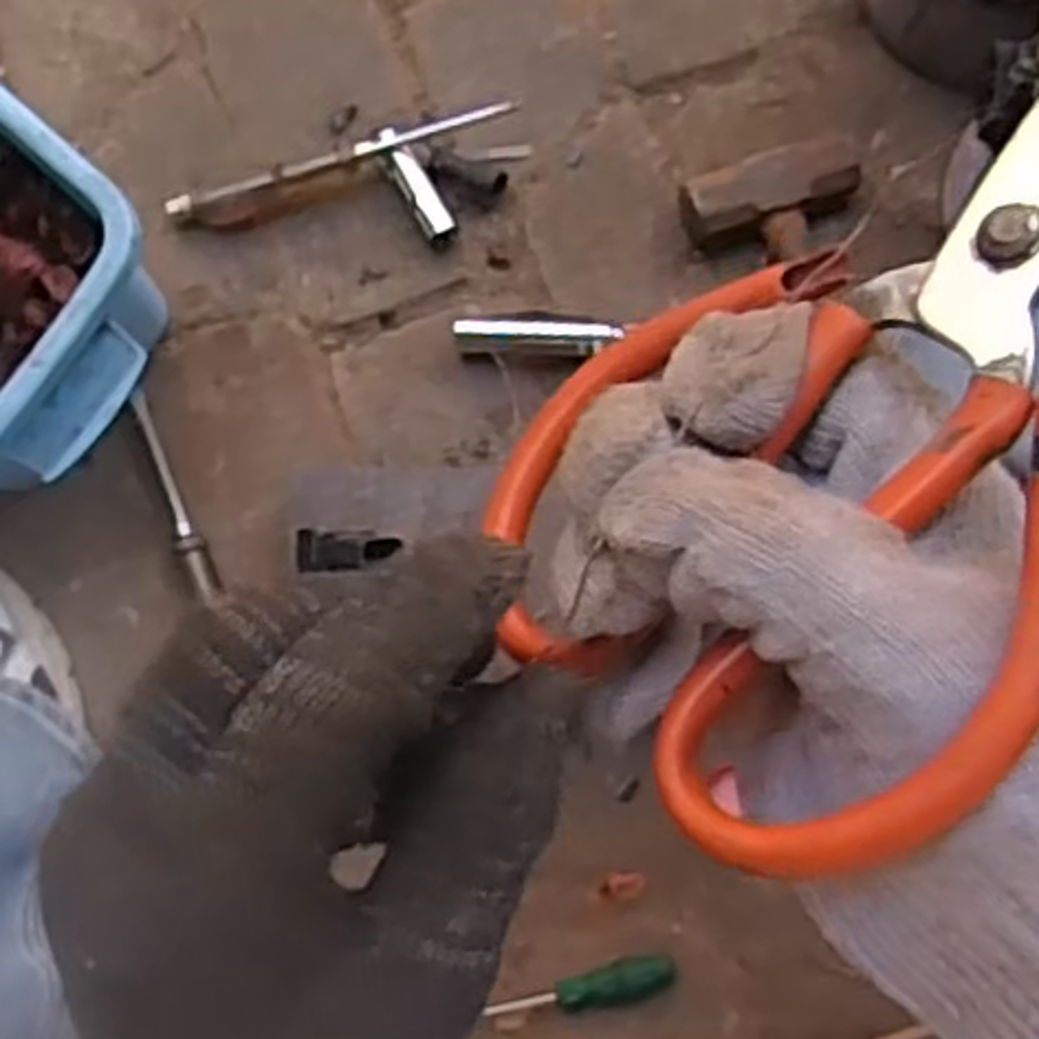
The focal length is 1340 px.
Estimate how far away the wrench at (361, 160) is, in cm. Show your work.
Opposite edges: (165, 217), (513, 105)
True size across the view ≈ 21.6 cm
Size in the image = √((513 − 165)² + (217 − 105)²) = 366 px
Depth = focal length × true size ÷ size in the image = 1340 × 21.6 ÷ 366 = 79.1 cm
